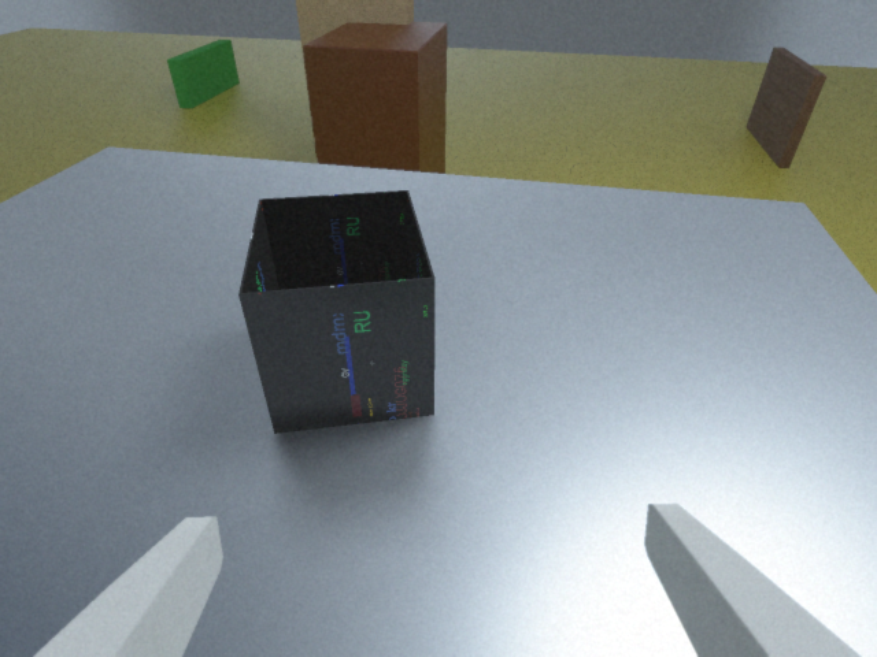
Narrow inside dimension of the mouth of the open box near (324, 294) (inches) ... 4.2 inches
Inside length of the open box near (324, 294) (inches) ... 4.9 inches
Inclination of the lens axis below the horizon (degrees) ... 38°
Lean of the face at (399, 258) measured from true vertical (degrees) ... 0°
